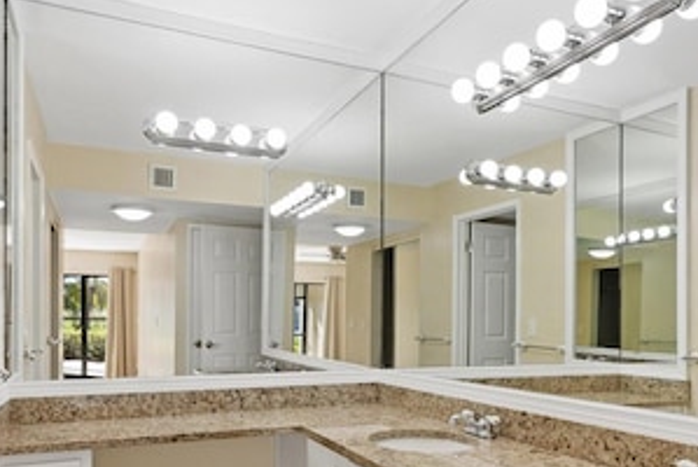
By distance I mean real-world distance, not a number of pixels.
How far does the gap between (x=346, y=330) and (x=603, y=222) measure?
4.93ft

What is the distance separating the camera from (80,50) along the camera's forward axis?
2.86 m

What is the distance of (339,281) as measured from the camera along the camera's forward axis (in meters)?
3.11

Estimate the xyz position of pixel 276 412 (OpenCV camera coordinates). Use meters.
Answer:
(-0.32, 0.81, 2.74)

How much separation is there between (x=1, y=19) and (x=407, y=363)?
2.08 m

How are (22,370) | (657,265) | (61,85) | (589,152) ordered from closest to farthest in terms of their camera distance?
1. (657,265)
2. (589,152)
3. (22,370)
4. (61,85)

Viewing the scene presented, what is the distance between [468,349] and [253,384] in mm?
995

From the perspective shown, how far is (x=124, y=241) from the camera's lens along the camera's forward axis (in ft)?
9.53

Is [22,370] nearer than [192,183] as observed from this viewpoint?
Yes

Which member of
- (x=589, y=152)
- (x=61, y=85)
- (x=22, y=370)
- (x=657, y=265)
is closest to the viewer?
(x=657, y=265)

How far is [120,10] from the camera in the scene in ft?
9.14

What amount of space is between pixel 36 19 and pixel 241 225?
1.13m

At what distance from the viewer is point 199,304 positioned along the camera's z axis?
2.89 m

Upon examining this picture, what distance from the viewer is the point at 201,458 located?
270cm

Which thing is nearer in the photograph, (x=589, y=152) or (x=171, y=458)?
(x=589, y=152)

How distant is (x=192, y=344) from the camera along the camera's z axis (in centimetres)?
283

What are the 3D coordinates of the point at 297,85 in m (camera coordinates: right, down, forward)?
(-0.24, -0.69, 3.18)

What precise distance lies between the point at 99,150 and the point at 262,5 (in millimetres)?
965

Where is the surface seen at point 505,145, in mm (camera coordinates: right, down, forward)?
(595, -313, 2403)

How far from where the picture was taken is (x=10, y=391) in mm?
2407

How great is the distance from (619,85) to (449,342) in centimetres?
121

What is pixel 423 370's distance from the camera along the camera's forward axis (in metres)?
2.70
